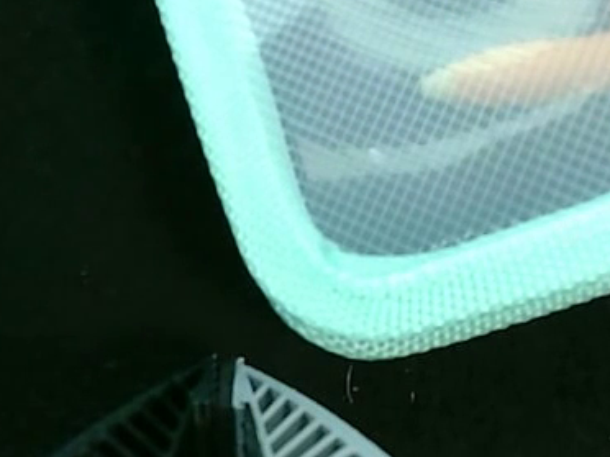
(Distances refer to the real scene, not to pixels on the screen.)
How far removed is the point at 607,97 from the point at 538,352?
5.2 centimetres

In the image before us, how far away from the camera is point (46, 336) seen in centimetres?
14.5

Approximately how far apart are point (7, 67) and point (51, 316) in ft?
0.16

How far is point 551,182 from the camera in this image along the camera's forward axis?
14.7cm

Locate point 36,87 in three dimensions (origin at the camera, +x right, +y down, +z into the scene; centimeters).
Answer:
(-5.3, -2.8, 14.7)

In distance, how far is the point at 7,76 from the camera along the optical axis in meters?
0.15

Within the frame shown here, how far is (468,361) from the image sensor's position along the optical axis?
0.15 m

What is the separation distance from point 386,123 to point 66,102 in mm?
63

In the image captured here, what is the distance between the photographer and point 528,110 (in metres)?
0.15

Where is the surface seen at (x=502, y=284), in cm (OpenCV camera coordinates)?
(3.5, 1.0, 13.5)

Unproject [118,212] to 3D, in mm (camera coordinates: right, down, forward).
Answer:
(-37, -3, 146)

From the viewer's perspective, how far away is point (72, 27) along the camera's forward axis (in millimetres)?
148

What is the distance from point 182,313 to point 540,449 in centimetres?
7.7

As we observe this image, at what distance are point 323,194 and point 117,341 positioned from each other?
5.0 centimetres

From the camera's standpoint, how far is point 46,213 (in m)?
0.15

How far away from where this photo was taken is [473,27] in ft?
0.49

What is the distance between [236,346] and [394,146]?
5.0 cm

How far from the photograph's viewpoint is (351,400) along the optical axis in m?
0.15
